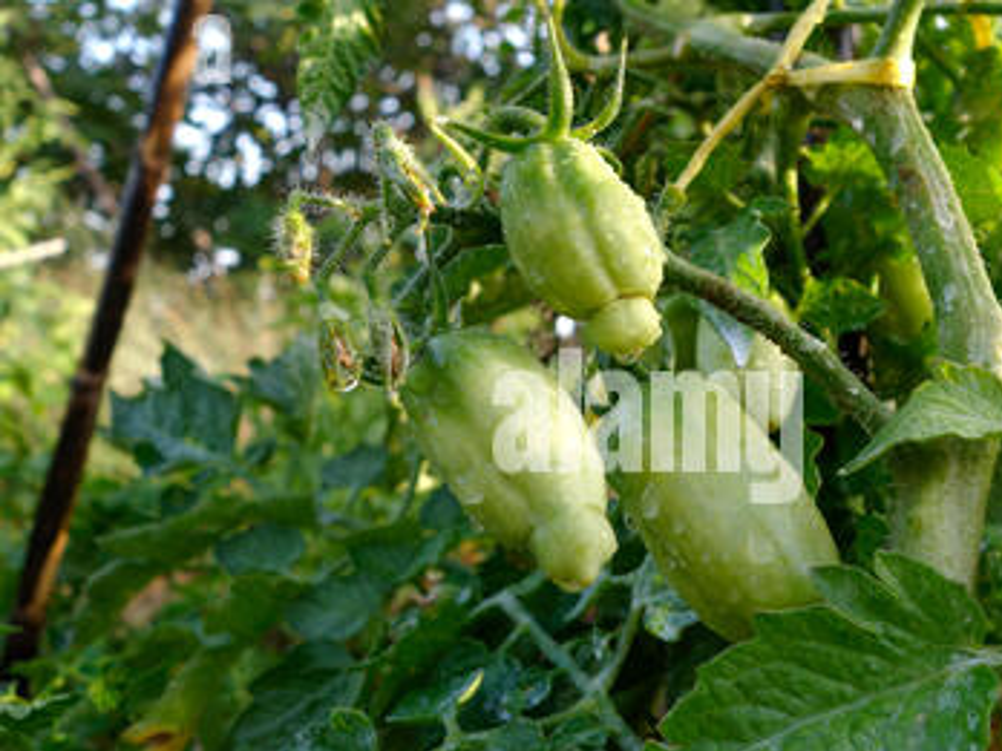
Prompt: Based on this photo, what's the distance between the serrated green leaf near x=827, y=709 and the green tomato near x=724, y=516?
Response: Approximately 0.063 m

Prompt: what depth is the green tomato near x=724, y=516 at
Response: Approximately 0.440 m

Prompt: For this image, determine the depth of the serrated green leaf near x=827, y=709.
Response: Approximately 0.400 m

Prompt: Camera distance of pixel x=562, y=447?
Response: Approximately 0.421 m

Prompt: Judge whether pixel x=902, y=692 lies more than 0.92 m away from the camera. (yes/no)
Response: No

